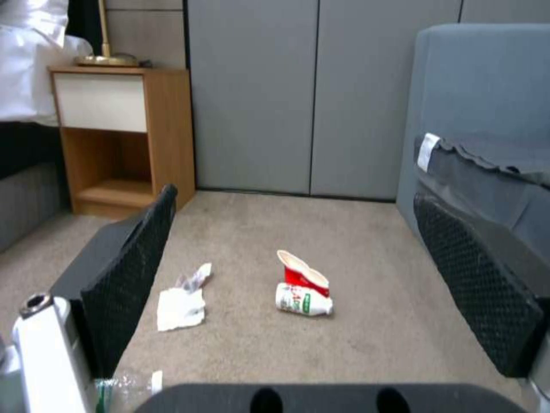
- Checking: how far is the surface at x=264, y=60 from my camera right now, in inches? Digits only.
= 47.7
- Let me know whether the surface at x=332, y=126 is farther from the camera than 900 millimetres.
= yes
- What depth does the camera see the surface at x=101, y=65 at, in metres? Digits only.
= 0.994
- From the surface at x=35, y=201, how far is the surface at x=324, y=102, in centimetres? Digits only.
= 116.3
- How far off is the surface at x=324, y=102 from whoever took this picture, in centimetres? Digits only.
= 123.5
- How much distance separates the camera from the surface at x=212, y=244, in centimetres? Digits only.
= 95.7
